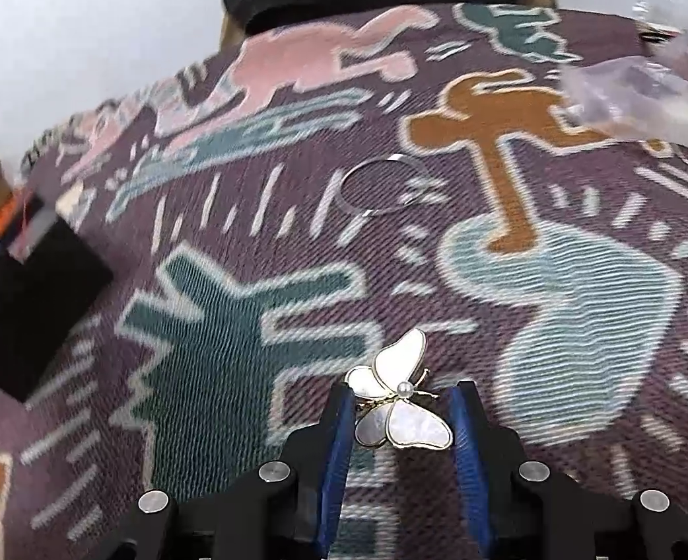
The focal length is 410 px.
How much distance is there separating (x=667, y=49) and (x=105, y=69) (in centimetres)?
196.8

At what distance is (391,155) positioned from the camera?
0.235 meters

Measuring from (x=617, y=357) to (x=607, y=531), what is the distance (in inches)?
3.66

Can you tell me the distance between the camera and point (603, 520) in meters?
0.057

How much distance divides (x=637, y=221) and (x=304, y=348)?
0.171 meters

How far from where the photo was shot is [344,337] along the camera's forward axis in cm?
16.8

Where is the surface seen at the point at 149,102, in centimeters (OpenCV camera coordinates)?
(-23.5, -20.7, 40.8)

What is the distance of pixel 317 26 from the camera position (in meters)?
0.350

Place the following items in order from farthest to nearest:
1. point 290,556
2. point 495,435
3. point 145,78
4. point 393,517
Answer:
1. point 145,78
2. point 393,517
3. point 495,435
4. point 290,556

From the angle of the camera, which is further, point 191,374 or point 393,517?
point 191,374

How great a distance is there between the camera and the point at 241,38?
1.683 ft

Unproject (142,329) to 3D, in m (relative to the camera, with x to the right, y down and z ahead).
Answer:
(-0.113, 0.026, 0.206)

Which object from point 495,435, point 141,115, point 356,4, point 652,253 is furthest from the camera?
point 356,4

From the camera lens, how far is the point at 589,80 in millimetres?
184

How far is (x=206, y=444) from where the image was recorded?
0.154 m

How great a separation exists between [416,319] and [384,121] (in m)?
0.158

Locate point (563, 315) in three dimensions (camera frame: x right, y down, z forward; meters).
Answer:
(0.087, 0.014, 0.145)

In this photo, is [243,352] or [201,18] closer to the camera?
[243,352]

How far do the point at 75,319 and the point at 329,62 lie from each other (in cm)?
30.8

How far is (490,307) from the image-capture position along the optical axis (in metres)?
0.158

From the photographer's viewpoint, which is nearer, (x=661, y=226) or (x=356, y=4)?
(x=661, y=226)

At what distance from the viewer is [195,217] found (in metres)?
0.253

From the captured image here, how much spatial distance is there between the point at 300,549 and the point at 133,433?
5.50 inches
